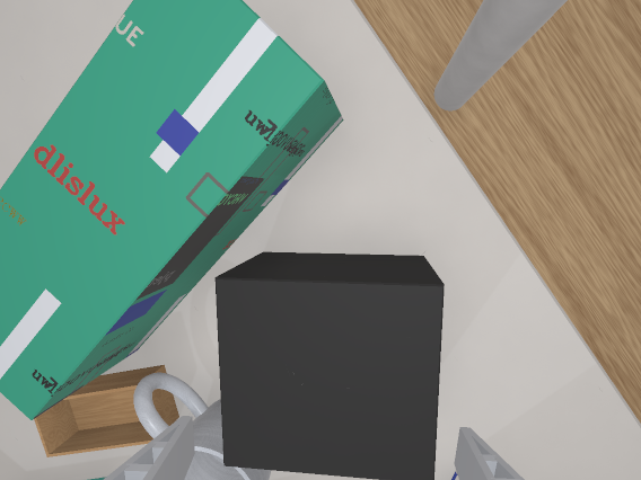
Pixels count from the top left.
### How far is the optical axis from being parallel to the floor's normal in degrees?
11 degrees.

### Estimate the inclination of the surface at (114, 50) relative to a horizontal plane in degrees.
0 degrees.

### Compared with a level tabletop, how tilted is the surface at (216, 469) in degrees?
82 degrees.

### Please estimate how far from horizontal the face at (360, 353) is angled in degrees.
0 degrees.

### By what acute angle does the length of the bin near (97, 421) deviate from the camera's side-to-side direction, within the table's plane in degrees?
13 degrees.

